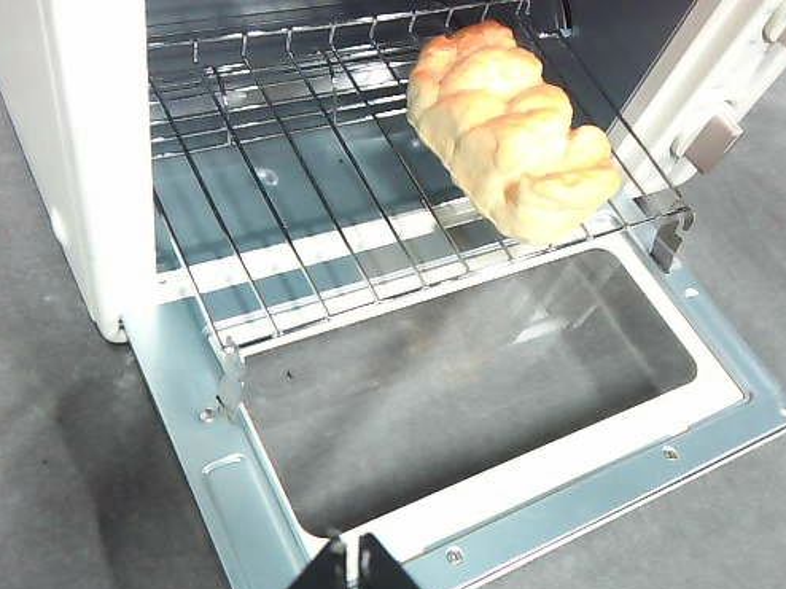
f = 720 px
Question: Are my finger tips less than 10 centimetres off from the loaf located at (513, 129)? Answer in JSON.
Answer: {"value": false}

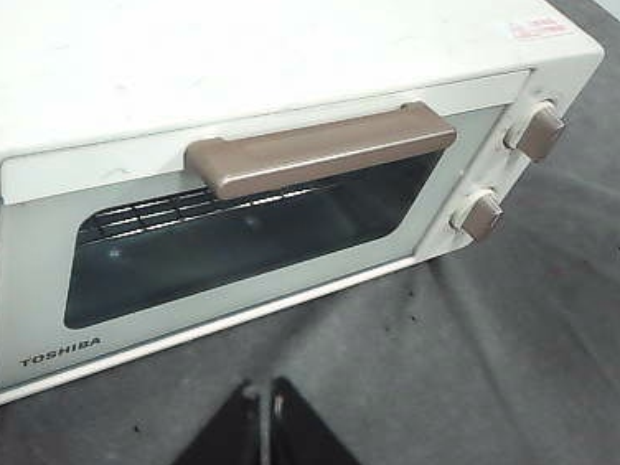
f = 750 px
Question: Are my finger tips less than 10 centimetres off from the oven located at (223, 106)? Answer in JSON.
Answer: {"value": false}

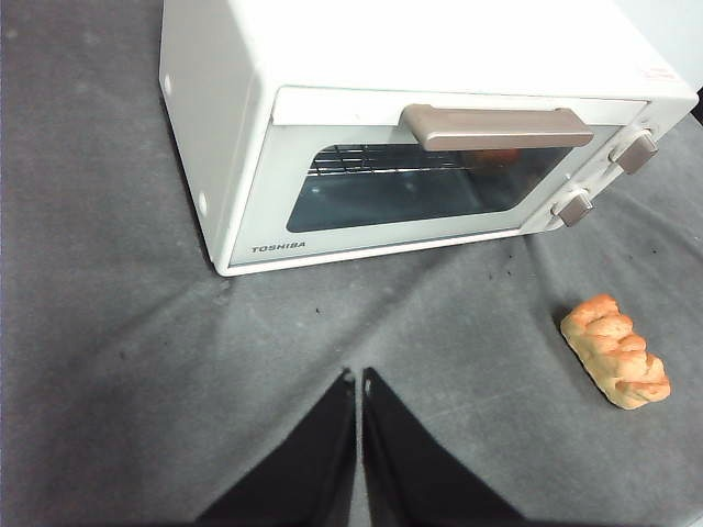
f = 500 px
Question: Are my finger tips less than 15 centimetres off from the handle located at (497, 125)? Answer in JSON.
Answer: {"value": false}

